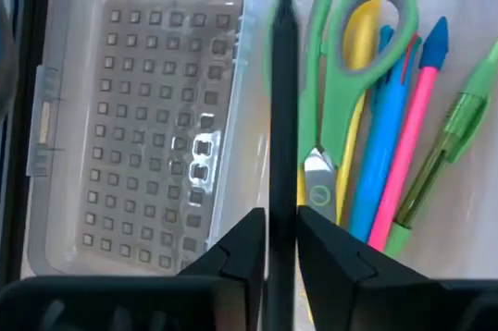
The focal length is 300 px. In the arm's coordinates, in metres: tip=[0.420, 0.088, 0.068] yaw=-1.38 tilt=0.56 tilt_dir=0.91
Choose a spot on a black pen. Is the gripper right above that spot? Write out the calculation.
Black pen: pixel (280, 139)
Spot straight below the gripper: (282, 222)
Offset right in the image: about 0.003 m
Offset up in the image: about 0.029 m
Image right, in the arm's axes = (cos(yaw), sin(yaw)) = (cos(-1.38), sin(-1.38)) = (0.190, -0.982)
Image up, in the arm's axes = (-sin(yaw), cos(yaw)) = (0.982, 0.190)
Move = offset right * image right + offset up * image up = 0.003 * (0.190, -0.982) + 0.029 * (0.982, 0.190) = (0.029, 0.003) m
Target = tip + move = (0.420, 0.088) + (0.029, 0.003) = (0.449, 0.091) m
Length of the move = sqrt(0.029^2 + 0.003^2) = 0.029 m
Lined up (within 0.02 m)? 0.029 >= 0.02, so no
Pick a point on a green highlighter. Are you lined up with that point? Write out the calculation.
Green highlighter: pixel (456, 130)
Spot straight below the gripper: (282, 222)
Offset right in the image: about 0.068 m
Offset up in the image: about 0.039 m
Image right, in the arm's axes = (cos(yaw), sin(yaw)) = (cos(-1.38), sin(-1.38)) = (0.190, -0.982)
Image up, in the arm's axes = (-sin(yaw), cos(yaw)) = (0.982, 0.190)
Move = offset right * image right + offset up * image up = 0.068 * (0.190, -0.982) + 0.039 * (0.982, 0.190) = (0.051, -0.059) m
Target = tip + move = (0.420, 0.088) + (0.051, -0.059) = (0.471, 0.029) m
Length of the move = sqrt(0.051^2 + (-0.059)^2) = 0.078 m
Lined up (within 0.02 m)? 0.078 >= 0.02, so no
